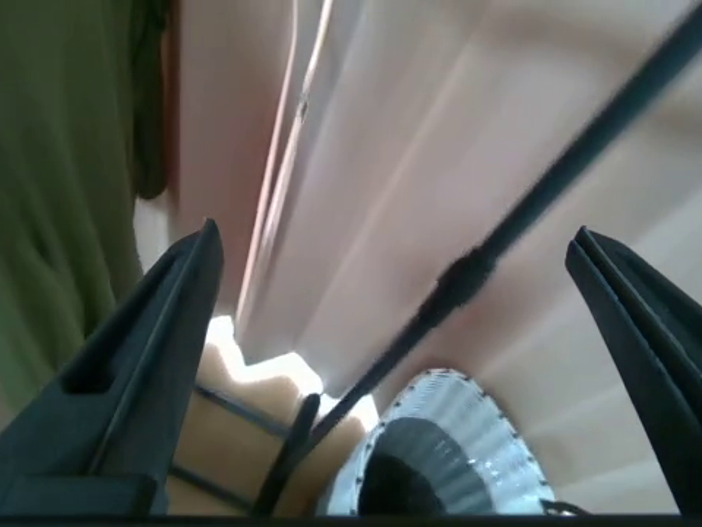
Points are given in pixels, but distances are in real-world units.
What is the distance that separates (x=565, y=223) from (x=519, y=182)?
0.094 meters

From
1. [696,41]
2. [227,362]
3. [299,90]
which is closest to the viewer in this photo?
[696,41]

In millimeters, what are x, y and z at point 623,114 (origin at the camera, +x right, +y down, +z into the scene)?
(145, -79, 247)

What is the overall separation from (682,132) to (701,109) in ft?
0.091

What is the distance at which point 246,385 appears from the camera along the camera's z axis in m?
1.018

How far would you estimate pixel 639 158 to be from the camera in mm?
482

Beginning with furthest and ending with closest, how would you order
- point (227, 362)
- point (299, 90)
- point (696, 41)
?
point (227, 362) → point (299, 90) → point (696, 41)

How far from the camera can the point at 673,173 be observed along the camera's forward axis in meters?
0.485

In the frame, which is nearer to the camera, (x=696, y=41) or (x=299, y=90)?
(x=696, y=41)

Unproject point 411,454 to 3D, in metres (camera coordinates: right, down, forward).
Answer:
(0.116, 0.365, 0.903)

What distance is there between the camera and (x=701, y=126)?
43.7 cm

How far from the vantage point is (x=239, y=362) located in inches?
40.73

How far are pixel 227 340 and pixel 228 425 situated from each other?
0.180 meters

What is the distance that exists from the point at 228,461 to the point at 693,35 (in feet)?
3.188

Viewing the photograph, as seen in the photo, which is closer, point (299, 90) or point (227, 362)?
point (299, 90)

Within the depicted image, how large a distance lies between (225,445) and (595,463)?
0.756 metres

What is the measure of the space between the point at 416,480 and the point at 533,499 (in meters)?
0.271

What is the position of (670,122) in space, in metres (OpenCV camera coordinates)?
(0.305, -0.135, 0.441)

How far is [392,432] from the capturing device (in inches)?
33.80

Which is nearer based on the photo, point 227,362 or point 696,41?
point 696,41

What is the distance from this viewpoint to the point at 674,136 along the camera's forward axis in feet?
1.484

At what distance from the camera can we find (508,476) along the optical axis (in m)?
0.744

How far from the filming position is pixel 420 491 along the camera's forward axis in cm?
91.1
